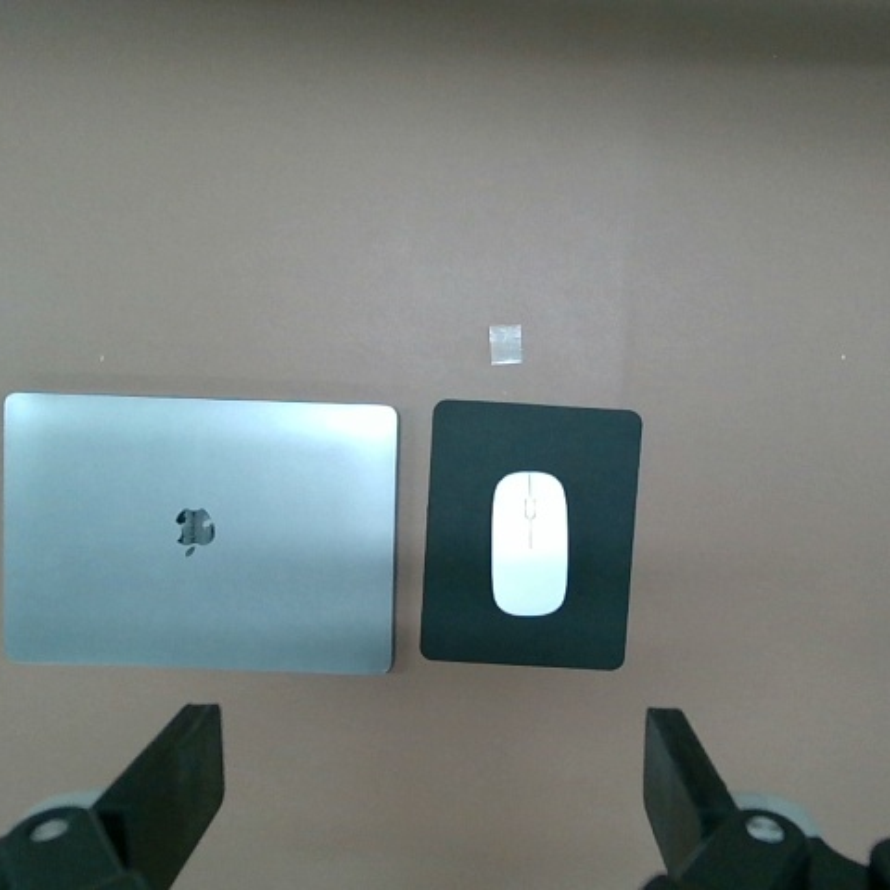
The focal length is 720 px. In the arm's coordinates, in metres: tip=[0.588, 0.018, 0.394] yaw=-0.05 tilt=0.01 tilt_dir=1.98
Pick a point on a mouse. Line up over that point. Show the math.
Mouse: at (531, 510)
Going straight down, the gripper lands at: (470, 494)
Offset right in the image ≈ 0.046 m
Offset up in the image ≈ -0.014 m
Image right, in the arm's axes = (cos(yaw), sin(yaw)) = (cos(-0.05), sin(-0.05)) = (0.999, -0.050)
Image up, in the arm's axes = (-sin(yaw), cos(yaw)) = (0.050, 0.999)
Move = offset right × image right + offset up × image up = 0.046 × (0.999, -0.050) + (-0.014) × (0.050, 0.999) = (0.045, -0.016) m
New position = tip + move = (0.588, 0.018) + (0.045, -0.016) = (0.633, 0.002) m
Distance to move = √(0.045² + (-0.016)²) = 0.048 m
Lined up before the move (within 0.02 m)? 0.048 ≥ 0.02, so no
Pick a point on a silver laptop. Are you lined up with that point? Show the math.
Silver laptop: at (188, 533)
Going straight down, the gripper lands at: (470, 494)
Offset right in the image ≈ -0.216 m
Offset up in the image ≈ -0.026 m
Image right, in the arm's axes = (cos(yaw), sin(yaw)) = (cos(-0.05), sin(-0.05)) = (0.999, -0.050)
Image up, in the arm's axes = (-sin(yaw), cos(yaw)) = (0.050, 0.999)
Move = offset right × image right + offset up × image up = -0.216 × (0.999, -0.050) + (-0.026) × (0.050, 0.999) = (-0.217, -0.015) m
New position = tip + move = (0.588, 0.018) + (-0.217, -0.015) = (0.371, 0.003) m
Distance to move = √((-0.217)² + (-0.015)²) = 0.218 m
Lined up (within 0.02 m)? 0.218 ≥ 0.02, so no
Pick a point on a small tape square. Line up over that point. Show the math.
Small tape square: at (505, 338)
Going straight down, the gripper lands at: (470, 494)
Offset right in the image ≈ 0.028 m
Offset up in the image ≈ 0.120 m
Image right, in the arm's axes = (cos(yaw), sin(yaw)) = (cos(-0.05), sin(-0.05)) = (0.999, -0.050)
Image up, in the arm's axes = (-sin(yaw), cos(yaw)) = (0.050, 0.999)
Move = offset right × image right + offset up × image up = 0.028 × (0.999, -0.050) + 0.120 × (0.050, 0.999) = (0.034, 0.118) m
New position = tip + move = (0.588, 0.018) + (0.034, 0.118) = (0.622, 0.136) m
Distance to move = √(0.034² + 0.118²) = 0.123 m
Lined up before the move (within 0.02 m)? 0.123 ≥ 0.02, so no
